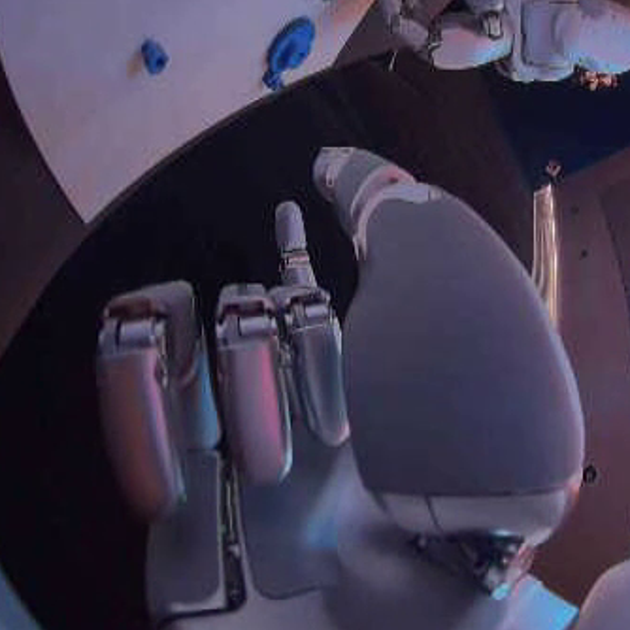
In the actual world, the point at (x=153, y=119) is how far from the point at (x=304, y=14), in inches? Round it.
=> 7 in
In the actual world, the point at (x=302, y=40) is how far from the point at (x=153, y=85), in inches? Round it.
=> 6 in
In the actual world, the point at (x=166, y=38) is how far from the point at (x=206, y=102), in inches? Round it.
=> 5 in
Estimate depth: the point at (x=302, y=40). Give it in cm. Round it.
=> 21 cm
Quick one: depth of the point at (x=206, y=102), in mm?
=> 215 mm
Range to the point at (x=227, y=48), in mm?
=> 162 mm
